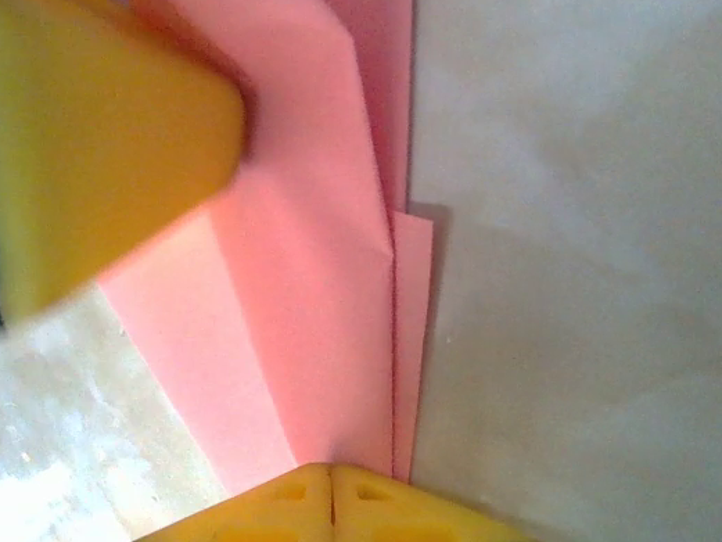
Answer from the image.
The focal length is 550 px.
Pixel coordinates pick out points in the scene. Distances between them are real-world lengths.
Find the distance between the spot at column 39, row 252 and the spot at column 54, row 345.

Approximately 10.4 cm

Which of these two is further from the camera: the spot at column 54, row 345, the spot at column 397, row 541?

The spot at column 54, row 345

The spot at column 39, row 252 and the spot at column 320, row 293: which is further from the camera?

The spot at column 320, row 293

